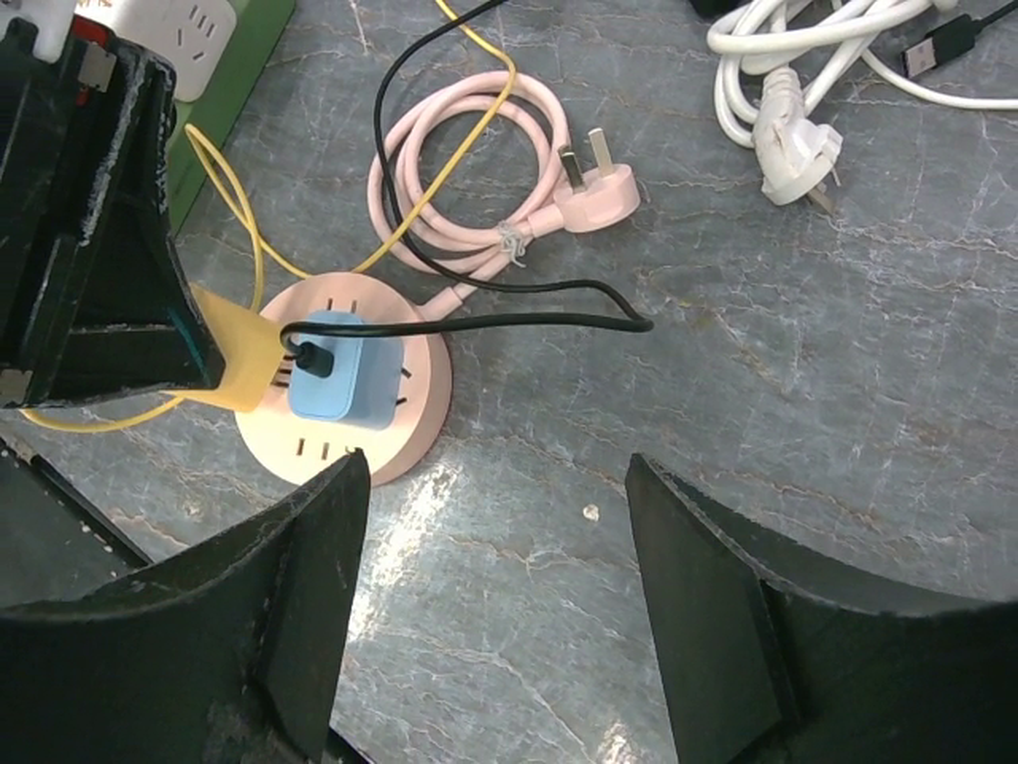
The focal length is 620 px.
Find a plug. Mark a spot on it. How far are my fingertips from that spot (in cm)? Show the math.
Where the fingertips would meet: pixel (498, 470), depth ~ 14.9 cm
Plug: pixel (797, 150), depth ~ 24.6 cm
Forward = object depth - fingertip depth = 24.6 - 14.9 = 9.7 cm
Right of the fingertips ~ 11.8 cm
Down from the fingertips ~ -11.4 cm
Straight-line distance = sqrt(forward**2 + right**2 + down**2) = sqrt(9.7**2 + 11.8**2 + (-11.4)**2) = 19.1 cm
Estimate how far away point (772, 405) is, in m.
0.264
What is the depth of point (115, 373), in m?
0.194
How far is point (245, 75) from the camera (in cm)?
34.9
